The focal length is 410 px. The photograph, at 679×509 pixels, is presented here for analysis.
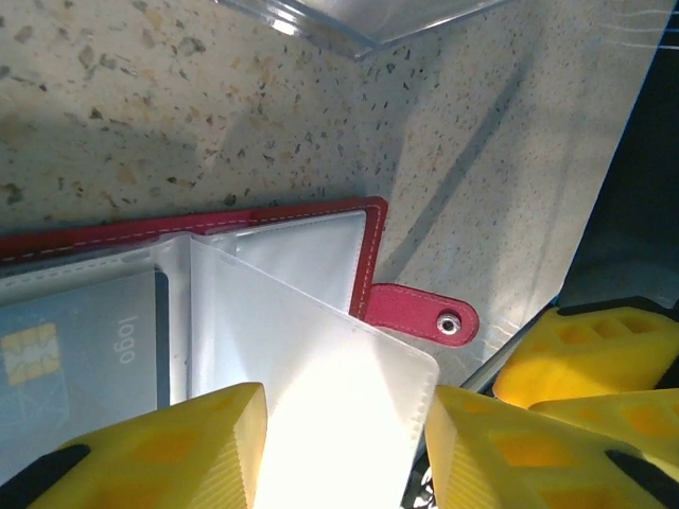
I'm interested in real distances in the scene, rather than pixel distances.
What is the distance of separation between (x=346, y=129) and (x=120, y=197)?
0.071m

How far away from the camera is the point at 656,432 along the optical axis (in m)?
0.106

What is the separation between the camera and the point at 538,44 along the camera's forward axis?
216mm

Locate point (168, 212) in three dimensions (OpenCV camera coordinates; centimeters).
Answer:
(-4.0, -1.0, 9.6)

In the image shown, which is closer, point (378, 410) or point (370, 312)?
point (378, 410)

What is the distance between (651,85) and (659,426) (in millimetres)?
579

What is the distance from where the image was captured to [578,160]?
37.8 centimetres

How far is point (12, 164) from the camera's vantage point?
0.071 metres

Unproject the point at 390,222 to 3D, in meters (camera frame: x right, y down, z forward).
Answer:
(0.021, -0.013, 0.171)

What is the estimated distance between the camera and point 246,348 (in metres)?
0.101

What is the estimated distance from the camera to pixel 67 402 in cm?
8.6

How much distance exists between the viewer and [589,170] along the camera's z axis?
42.3 centimetres

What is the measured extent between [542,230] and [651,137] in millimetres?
300

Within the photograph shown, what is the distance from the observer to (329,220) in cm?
13.1

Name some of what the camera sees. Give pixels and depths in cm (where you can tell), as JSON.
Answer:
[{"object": "pale blue-grey credit card", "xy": [80, 356], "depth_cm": 8.5}, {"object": "clear plastic sleeve page", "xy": [340, 370]}]

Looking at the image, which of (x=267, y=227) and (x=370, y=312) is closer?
(x=267, y=227)

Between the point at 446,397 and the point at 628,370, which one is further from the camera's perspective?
the point at 628,370

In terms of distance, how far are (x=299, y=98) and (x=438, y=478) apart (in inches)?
3.84
